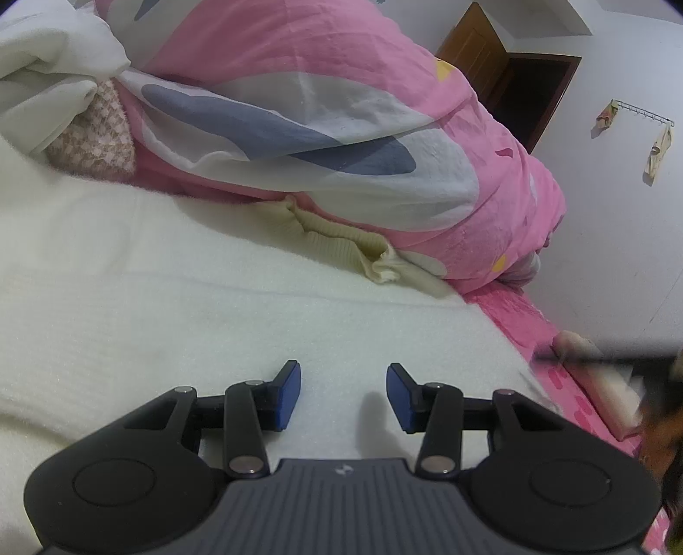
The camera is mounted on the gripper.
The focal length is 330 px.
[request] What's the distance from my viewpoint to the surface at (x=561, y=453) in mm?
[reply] Around 53 mm.
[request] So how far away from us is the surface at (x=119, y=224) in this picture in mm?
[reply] Around 173 mm.
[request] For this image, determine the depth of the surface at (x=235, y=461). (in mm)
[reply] Around 61 mm.
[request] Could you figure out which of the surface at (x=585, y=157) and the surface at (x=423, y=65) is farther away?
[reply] The surface at (x=585, y=157).
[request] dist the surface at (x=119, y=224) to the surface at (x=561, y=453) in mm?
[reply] Around 241 mm.
